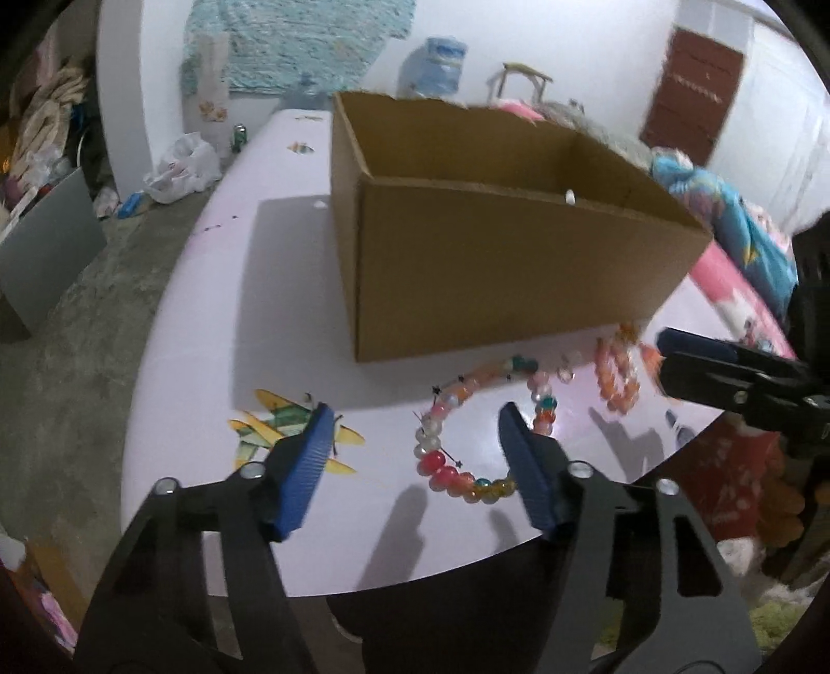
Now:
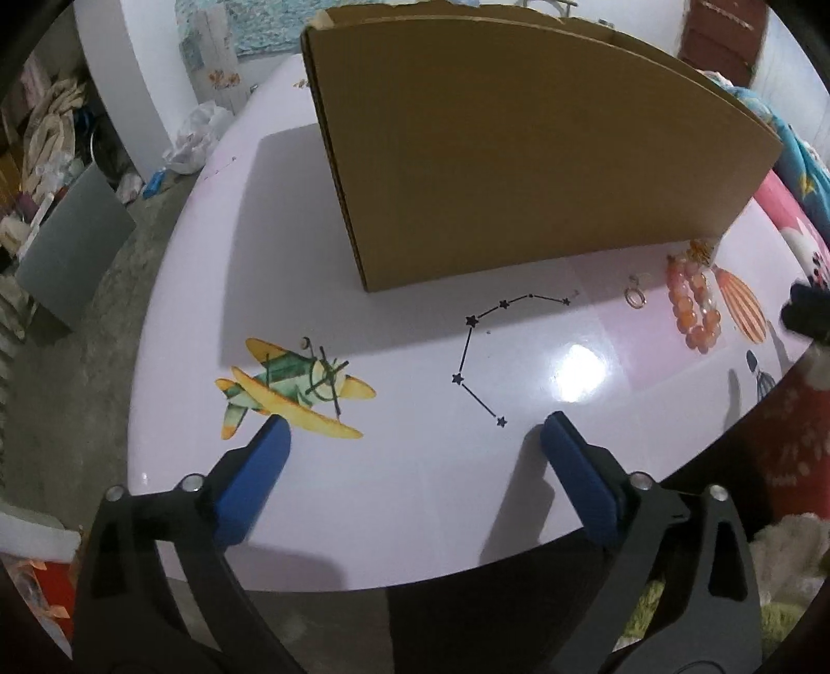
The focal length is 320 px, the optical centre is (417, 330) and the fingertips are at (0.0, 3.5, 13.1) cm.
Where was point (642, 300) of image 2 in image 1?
[570, 375]
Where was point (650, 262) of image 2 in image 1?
[582, 343]
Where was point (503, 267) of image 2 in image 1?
[463, 348]
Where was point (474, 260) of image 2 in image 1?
[441, 343]
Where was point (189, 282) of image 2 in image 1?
[195, 331]
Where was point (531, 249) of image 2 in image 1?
[485, 336]
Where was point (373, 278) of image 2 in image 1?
[365, 354]
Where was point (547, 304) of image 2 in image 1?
[494, 378]
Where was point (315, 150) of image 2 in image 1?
[310, 224]
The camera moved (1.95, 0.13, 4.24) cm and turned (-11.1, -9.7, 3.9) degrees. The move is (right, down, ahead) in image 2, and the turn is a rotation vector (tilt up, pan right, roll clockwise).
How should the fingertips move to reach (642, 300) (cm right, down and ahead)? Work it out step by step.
In image 1: (570, 375)
Lens distortion: too large to triangulate
Depth by eye ≈ 14.0 cm
Right of the camera ≈ 12.0 cm
Down from the camera ≈ -1.6 cm
Offset = (right, down, depth) - fingertips = (12.0, -1.6, 14.0) - (0.0, 3.5, 13.1) = (12.0, -5.1, 0.9) cm
Would closing now pinch that exact spot? no
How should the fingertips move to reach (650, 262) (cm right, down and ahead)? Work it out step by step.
In image 1: (582, 343)
Lens distortion: too large to triangulate
Depth by eye ≈ 15.3 cm
Right of the camera ≈ 14.2 cm
Down from the camera ≈ -4.1 cm
Offset = (right, down, depth) - fingertips = (14.2, -4.1, 15.3) - (0.0, 3.5, 13.1) = (14.2, -7.6, 2.2) cm
Would closing now pinch that exact spot? no
